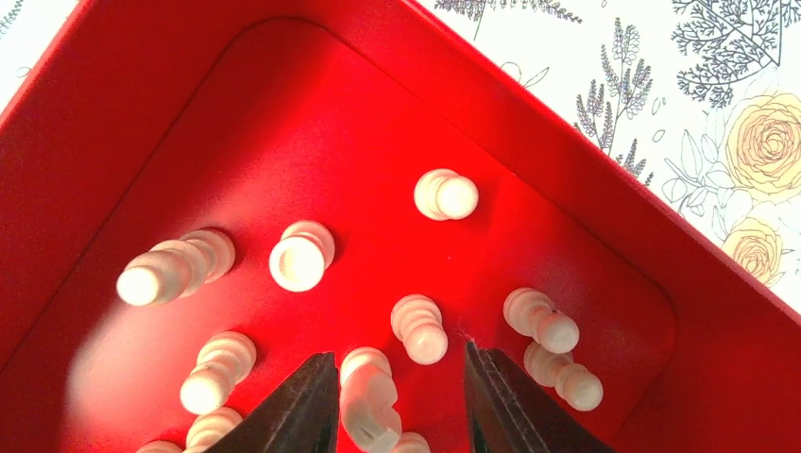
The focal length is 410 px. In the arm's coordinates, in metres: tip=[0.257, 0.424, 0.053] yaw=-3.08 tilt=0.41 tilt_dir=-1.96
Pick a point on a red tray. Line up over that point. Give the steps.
Red tray: pixel (243, 117)
Where the gripper would land: (400, 350)
Offset right in the image ≈ -0.043 m
Offset up in the image ≈ 0.067 m
Image right, in the arm's axes = (cos(yaw), sin(yaw)) = (cos(-3.08), sin(-3.08)) = (-0.998, -0.062)
Image up, in the arm's axes = (-sin(yaw), cos(yaw)) = (0.062, -0.998)
Move = offset right * image right + offset up * image up = -0.043 * (-0.998, -0.062) + 0.067 * (0.062, -0.998) = (0.047, -0.064) m
Target = tip + move = (0.257, 0.424) + (0.047, -0.064) = (0.304, 0.360) m
Distance to move = sqrt(0.047^2 + (-0.064)^2) = 0.079 m
Lined up to begin with (within 0.02 m)? 0.079 >= 0.02, so no
